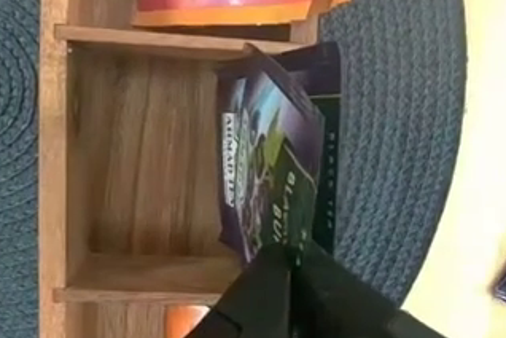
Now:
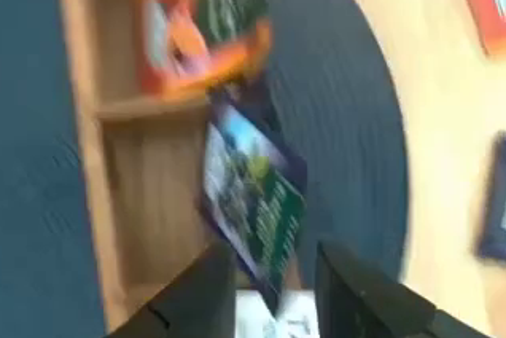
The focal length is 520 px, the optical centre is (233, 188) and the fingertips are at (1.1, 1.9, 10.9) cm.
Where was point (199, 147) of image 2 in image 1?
[206, 96]
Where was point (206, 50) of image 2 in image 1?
out of view
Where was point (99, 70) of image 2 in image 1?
out of view
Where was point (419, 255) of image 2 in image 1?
[427, 278]
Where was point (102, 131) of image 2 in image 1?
[72, 55]
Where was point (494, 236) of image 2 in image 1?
out of view
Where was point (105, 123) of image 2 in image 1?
[79, 45]
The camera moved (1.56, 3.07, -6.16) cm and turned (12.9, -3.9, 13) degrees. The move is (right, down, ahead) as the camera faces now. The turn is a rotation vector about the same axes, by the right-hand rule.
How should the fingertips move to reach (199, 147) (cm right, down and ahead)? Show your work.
Same point in image 1: (206, 96)
Lens distortion: small
Corrected for the turn = (206, 96) rotated by (-12.9, 3.9, -13) degrees = (235, 217)
Shift in y = 217 - 147 = 70 px
Pixels from centre = 217 - 188 = 29 px
Depth = (focal length * move down - pixels from centre * move ahead) / shift = (520 * 3.07 - 29 * (-6.16)) / 70 = (1596.4 - (-178.64)) / 70 = 1775.04 / 70 = 25.4 cm
Right of the camera = (x - centre x) * depth / focal length = (199 - 233) * 25.4 / 520 = -1.7 cm
Down from the camera = (y - centre y) * depth / focal length = (147 - 188) * 25.4 / 520 = -2.0 cm
From the fingertips = (right, down, depth) - fingertips = (-1.7, -2.0, 25.4) - (1.1, 1.9, 10.9) = (-2.8, -3.9, 14.5) cm
Between the fingers? no
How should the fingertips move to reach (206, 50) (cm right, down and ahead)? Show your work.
Same point in image 1: out of view, so can't triangulate
Estimated depth ~ 22.0 cm
Right of the camera = (x - centre x) * depth / focal length = (206 - 233) * 22.0 / 520 = -1.1 cm
Down from the camera = (y - centre y) * depth / focal length = (50 - 188) * 22.0 / 520 = -5.8 cm
From the fingertips = (right, down, depth) - fingertips = (-1.1, -5.8, 22.0) - (1.1, 1.9, 10.9) = (-2.2, -7.7, 11.1) cm
Between the fingers? no
